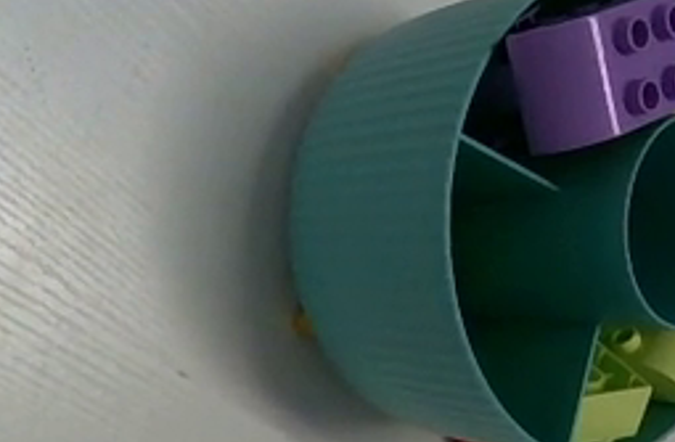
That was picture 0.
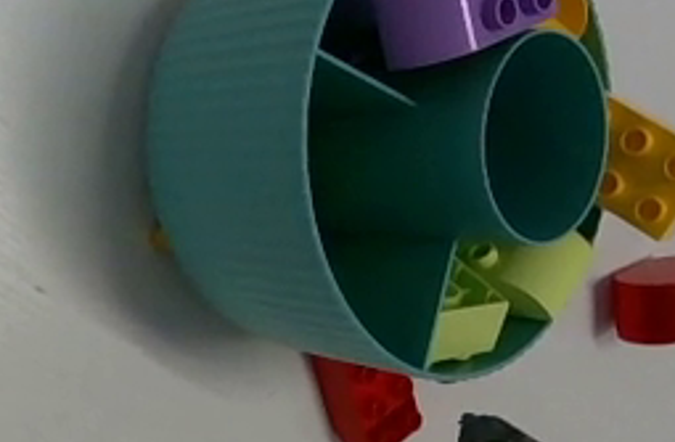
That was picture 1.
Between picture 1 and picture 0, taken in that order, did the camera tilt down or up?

up

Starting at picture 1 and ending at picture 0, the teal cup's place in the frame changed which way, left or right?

right

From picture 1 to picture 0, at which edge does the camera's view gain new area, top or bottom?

top

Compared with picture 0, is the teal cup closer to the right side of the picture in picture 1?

no

